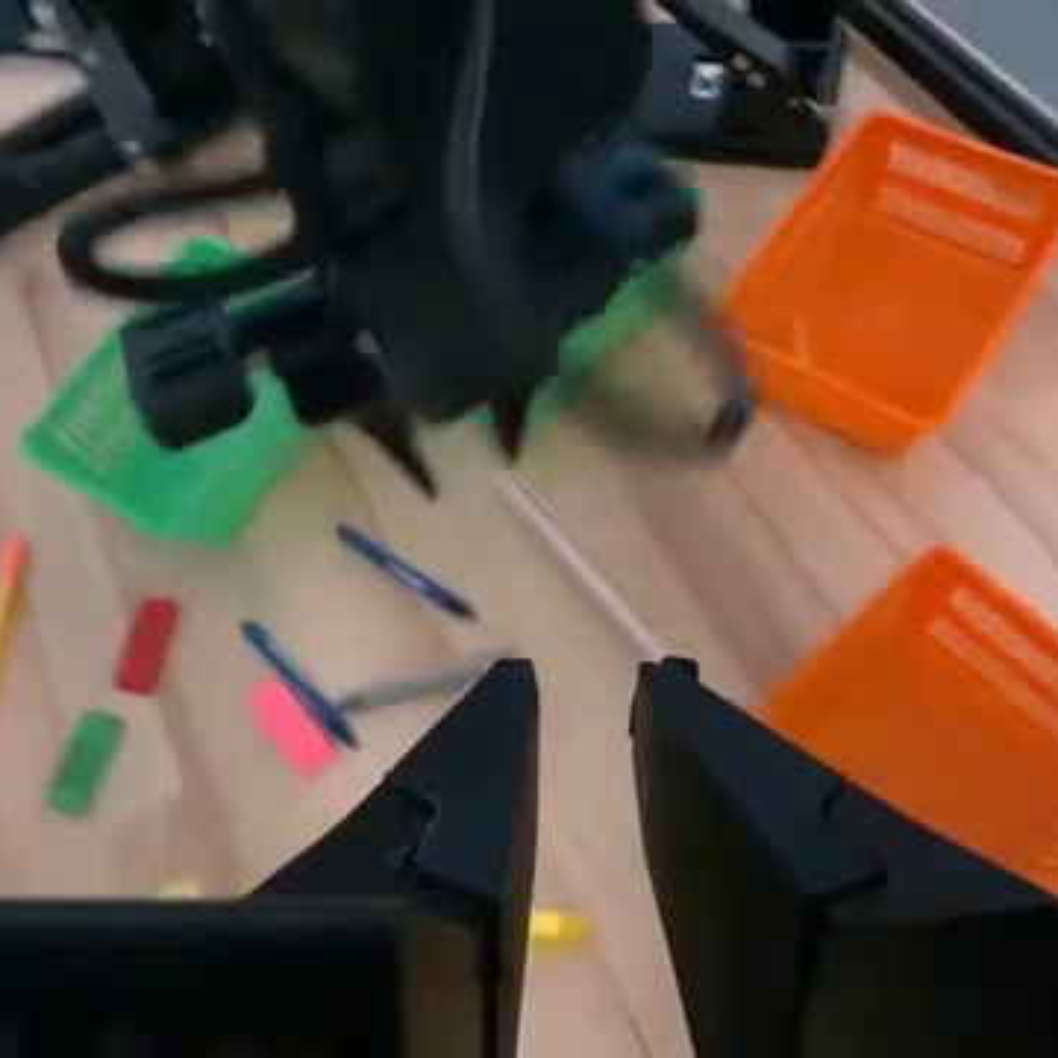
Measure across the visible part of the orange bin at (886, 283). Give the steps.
True size ≈ 15.7 cm
Edge pixels: (802, 414), (980, 144)
Size in the image = √((980 − 802)² + (414 − 144)²) = 323 px
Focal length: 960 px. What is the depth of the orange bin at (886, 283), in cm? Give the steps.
Depth = focal length × true size / size in the image = 960 × 15.7 / 323 = 46.7 cm
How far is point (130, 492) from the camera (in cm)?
52.3
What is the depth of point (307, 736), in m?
0.447
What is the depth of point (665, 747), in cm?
8.9
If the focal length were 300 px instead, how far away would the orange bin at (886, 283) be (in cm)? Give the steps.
Depth = focal length × true size / size in the image = 300 × 15.7 / 323 = 14.6 cm
